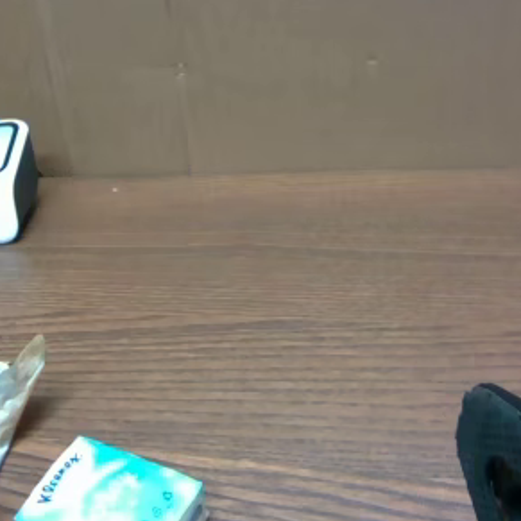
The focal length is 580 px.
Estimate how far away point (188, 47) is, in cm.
59.6
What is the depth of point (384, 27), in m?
0.541
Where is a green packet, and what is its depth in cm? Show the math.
Position in the image: (102, 486)
Endpoints: (42, 479), (197, 479)
Span in the image = 197 - 42 = 155 px
Physical span: about 7.5 cm
Depth = focal length * physical span / span in the image = 580 * 7.5 / 155 = 28.1 cm
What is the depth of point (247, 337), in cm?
39.0
